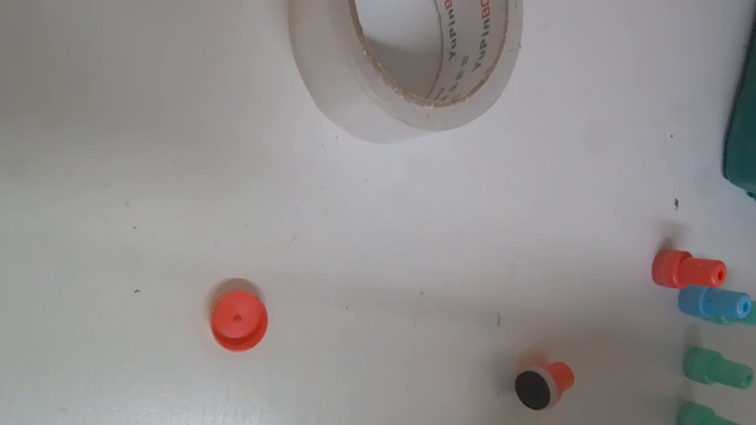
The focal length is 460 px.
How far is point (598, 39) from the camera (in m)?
0.290
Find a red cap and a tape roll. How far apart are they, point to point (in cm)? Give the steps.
Red cap: pixel (240, 318), depth ≈ 21.7 cm
Tape roll: pixel (404, 59), depth ≈ 23.7 cm
Gap across the image ≈ 14.8 cm
Depth gap = 23.7 − 21.7 = 2.0 cm
Straight-line distance = √(gap across the image² + depth gap²) = √(14.8² + 2.0²) = 14.9 cm
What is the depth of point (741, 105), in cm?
34.7
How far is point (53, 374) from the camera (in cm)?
19.0
